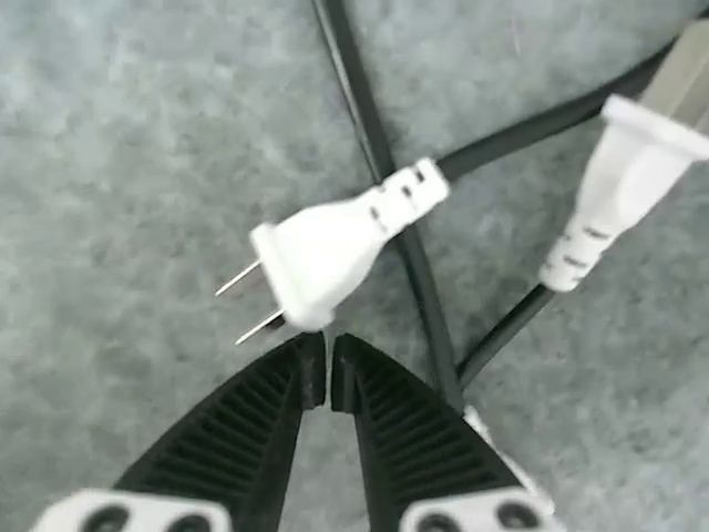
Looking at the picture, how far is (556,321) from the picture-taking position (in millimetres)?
129

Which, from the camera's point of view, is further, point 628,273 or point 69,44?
point 628,273

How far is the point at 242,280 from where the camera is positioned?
0.405 feet

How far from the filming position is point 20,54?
0.336 ft

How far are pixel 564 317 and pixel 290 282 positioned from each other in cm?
7.1

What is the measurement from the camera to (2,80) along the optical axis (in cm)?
10.4

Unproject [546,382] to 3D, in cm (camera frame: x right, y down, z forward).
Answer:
(5.0, 3.2, 13.7)

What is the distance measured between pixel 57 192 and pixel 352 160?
0.068 meters

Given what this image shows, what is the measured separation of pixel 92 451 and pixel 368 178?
112 mm

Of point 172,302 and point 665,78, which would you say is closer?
point 665,78

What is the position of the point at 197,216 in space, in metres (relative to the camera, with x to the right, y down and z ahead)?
(-0.039, -0.012, 0.117)

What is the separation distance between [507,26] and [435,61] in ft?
0.051

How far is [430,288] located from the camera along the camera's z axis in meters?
0.122

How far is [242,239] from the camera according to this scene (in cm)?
11.9

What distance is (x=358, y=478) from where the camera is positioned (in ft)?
0.491

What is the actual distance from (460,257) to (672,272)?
2.09 inches

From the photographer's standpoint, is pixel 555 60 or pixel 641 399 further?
pixel 641 399

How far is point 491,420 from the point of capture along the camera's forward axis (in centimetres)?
14.2

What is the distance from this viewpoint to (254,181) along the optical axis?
0.114m

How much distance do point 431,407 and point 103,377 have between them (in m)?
0.090

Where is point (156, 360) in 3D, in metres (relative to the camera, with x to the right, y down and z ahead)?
(-0.055, 0.025, 0.132)
